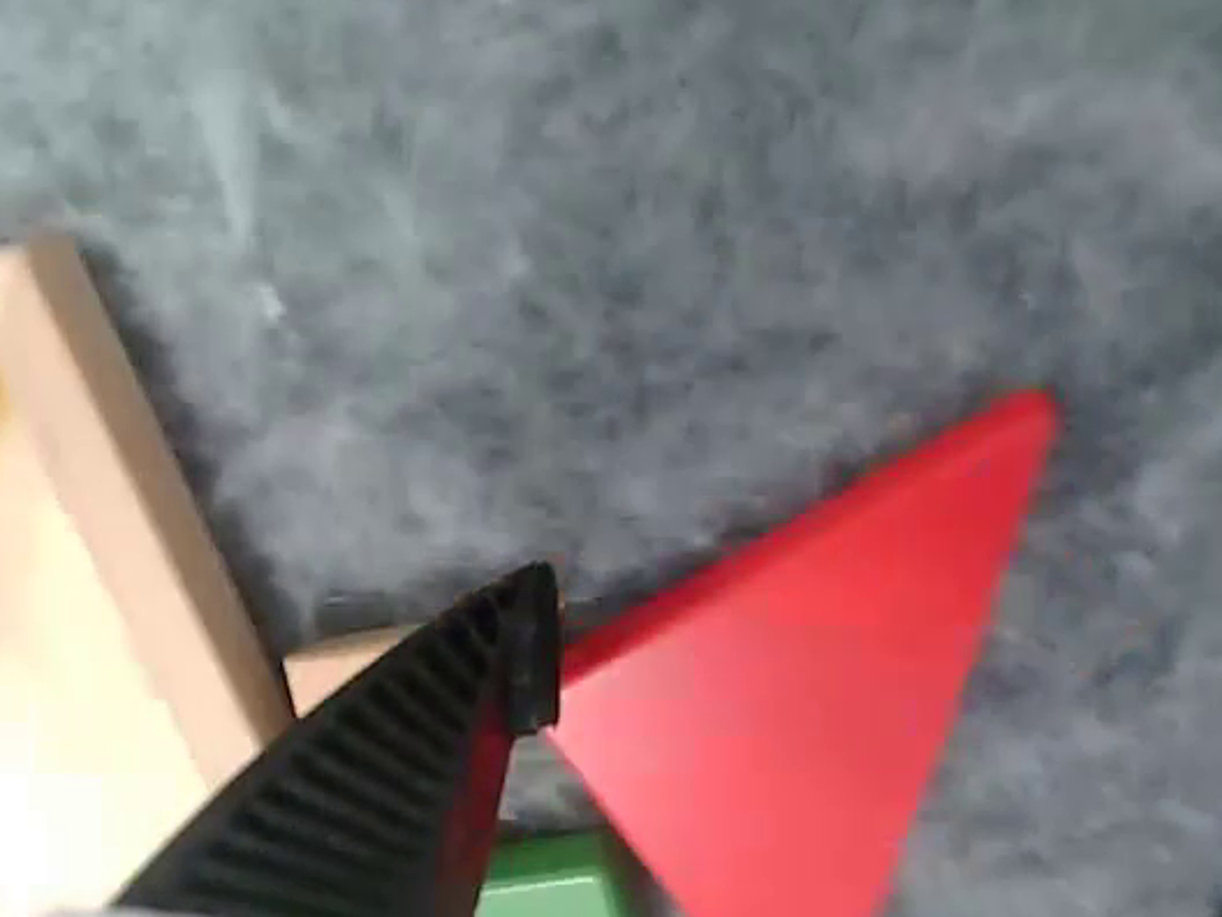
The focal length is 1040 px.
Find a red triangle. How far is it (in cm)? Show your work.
Location: (806, 695)
Opposite edges: (646, 603), (954, 716)
Apparent span = √((954 - 646)² + (716 - 603)²) = 328 px
Real span ≈ 3.9 cm
Distance from the camera = focal length · real span / apparent span = 1040 · 3.9 / 328 = 12.4 cm
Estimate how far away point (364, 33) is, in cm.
11.0
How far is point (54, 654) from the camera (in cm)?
13.6
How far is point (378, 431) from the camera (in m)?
0.125
